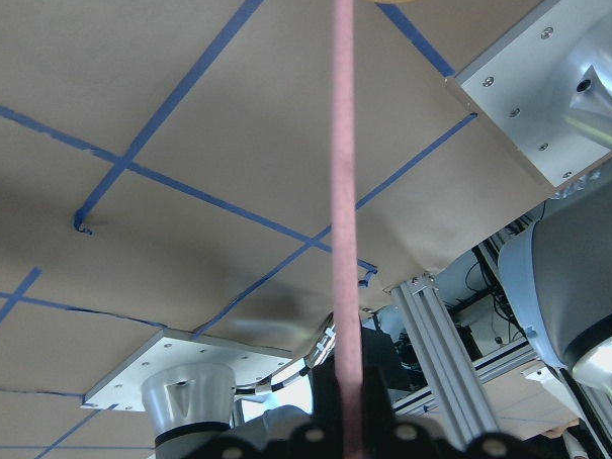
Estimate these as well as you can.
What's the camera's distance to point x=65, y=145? about 15.4 inches
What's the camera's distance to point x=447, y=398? about 24.7 inches
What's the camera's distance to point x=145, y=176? about 17.2 inches
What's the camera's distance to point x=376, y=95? about 16.8 inches
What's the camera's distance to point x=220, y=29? about 13.6 inches
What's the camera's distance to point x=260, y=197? about 19.6 inches
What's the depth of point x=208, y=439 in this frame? about 27.5 inches
